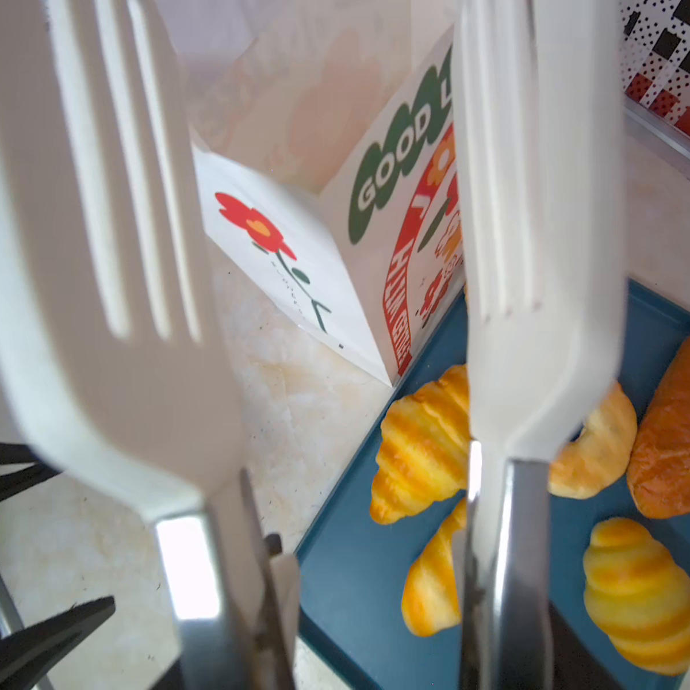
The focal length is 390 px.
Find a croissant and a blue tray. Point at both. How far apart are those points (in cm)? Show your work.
Croissant: pixel (640, 593), depth ≈ 25.3 cm
Blue tray: pixel (356, 556), depth ≈ 31.6 cm
Gap across the image ≈ 18.9 cm
Depth gap = 31.6 - 25.3 = 6.3 cm
Total distance = sqrt(gap across the image^2 + depth gap^2) = sqrt(18.9^2 + 6.3^2) = 19.9 cm
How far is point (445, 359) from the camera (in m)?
0.35
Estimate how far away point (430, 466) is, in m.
0.28
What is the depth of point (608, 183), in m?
0.05
